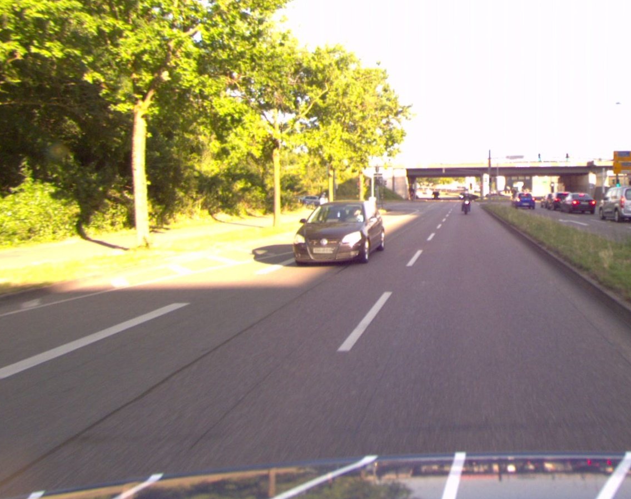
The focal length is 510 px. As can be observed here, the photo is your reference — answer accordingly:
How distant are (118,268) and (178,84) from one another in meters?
5.62

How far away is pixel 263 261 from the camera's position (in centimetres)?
1425

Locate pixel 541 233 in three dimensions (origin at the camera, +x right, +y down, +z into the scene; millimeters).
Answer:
(6886, -410, 14351)

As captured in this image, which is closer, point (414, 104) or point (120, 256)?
point (120, 256)

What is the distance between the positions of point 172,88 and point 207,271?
621 cm

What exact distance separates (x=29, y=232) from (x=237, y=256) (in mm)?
8073

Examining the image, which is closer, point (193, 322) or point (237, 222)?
point (193, 322)

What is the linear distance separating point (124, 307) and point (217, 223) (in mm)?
20469

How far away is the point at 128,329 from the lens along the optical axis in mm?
7846

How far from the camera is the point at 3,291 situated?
11.0 m

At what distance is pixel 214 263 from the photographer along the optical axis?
1468cm

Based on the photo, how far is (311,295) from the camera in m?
9.10

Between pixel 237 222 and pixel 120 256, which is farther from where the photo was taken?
pixel 237 222

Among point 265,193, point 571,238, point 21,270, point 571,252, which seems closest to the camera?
point 571,252

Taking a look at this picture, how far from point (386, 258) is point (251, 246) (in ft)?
21.6

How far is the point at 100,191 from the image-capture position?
881 inches

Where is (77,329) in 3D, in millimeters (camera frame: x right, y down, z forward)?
(-2966, 1009, 8130)

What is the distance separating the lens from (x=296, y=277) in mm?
11069

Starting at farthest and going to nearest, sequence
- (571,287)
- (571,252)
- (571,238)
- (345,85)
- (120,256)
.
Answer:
1. (345,85)
2. (120,256)
3. (571,238)
4. (571,252)
5. (571,287)

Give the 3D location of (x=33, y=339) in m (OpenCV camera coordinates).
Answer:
(-3.28, 1.06, 7.72)

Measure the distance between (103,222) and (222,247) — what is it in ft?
26.9

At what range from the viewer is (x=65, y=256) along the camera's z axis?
17.0 m

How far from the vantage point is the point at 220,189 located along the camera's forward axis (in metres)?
35.6
